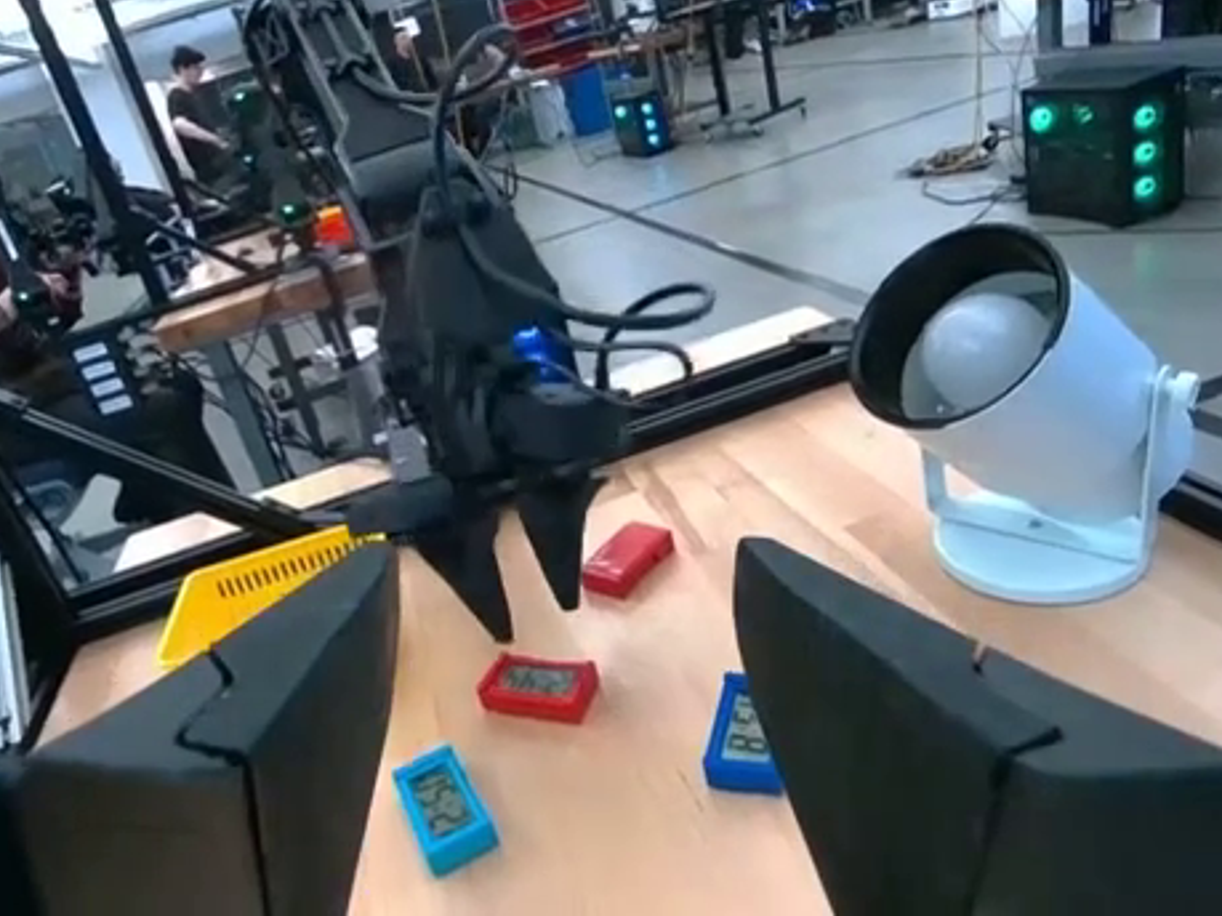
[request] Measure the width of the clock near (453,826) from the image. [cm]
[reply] 3.5
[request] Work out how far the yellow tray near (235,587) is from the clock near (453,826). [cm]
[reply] 29.6
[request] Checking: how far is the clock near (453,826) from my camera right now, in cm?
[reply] 41.3
